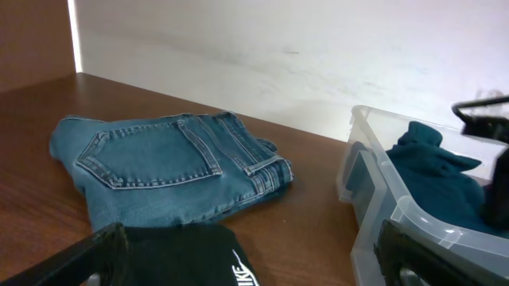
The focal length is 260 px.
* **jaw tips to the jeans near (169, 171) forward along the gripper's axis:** 7.6 inches
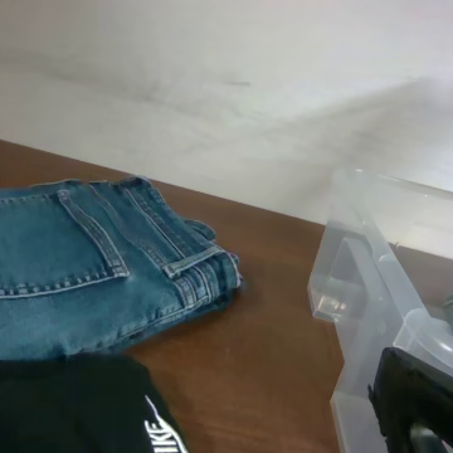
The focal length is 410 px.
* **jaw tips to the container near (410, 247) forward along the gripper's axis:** 12.2 inches
